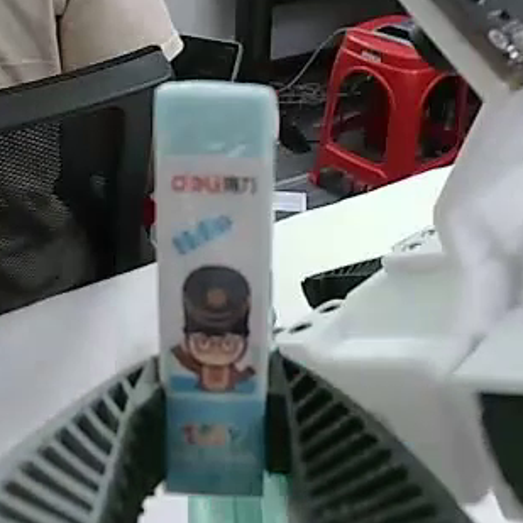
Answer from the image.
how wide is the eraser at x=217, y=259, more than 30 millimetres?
no
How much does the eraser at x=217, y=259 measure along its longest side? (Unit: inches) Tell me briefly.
The length of the eraser at x=217, y=259 is about 2.6 inches.
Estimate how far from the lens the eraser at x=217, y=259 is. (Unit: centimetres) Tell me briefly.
The distance between the lens and the eraser at x=217, y=259 is 12.0 centimetres.
